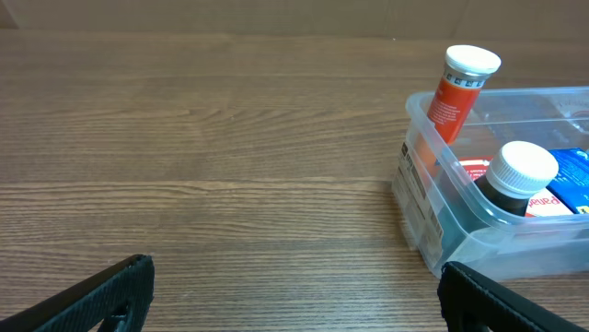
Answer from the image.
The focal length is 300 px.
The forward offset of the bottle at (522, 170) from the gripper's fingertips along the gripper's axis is 77 mm.
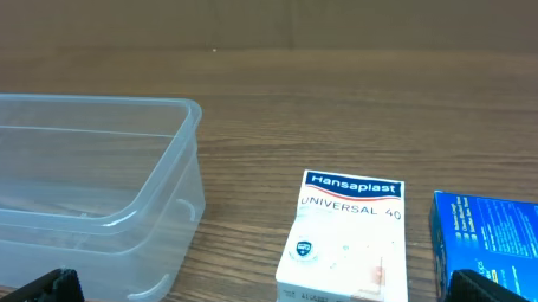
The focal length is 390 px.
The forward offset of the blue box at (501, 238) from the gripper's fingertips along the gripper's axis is 135 mm.
